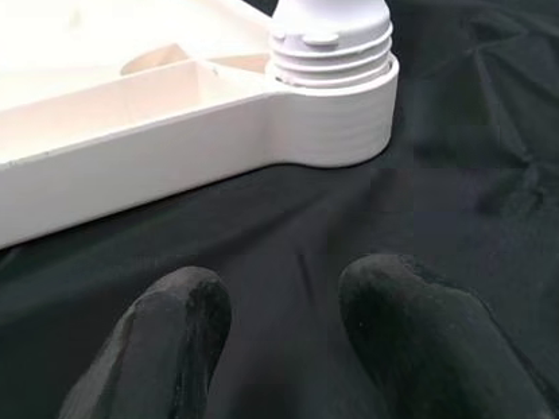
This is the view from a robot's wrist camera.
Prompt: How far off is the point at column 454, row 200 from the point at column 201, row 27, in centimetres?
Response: 19.1

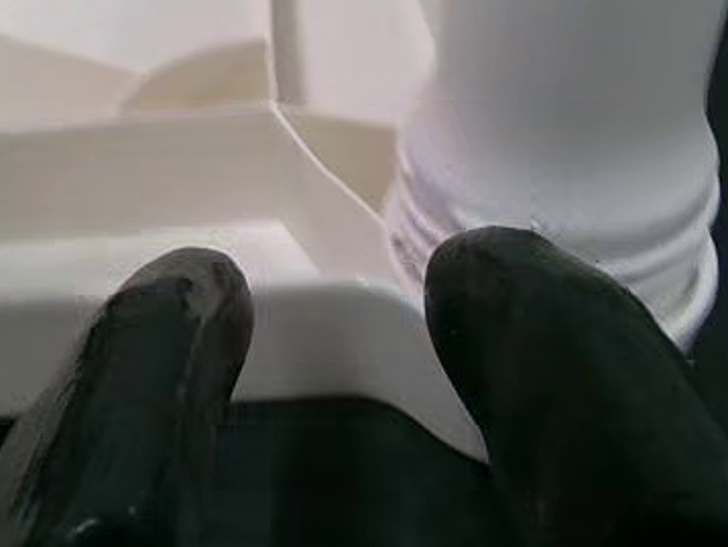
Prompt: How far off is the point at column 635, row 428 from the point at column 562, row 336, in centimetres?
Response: 1.2

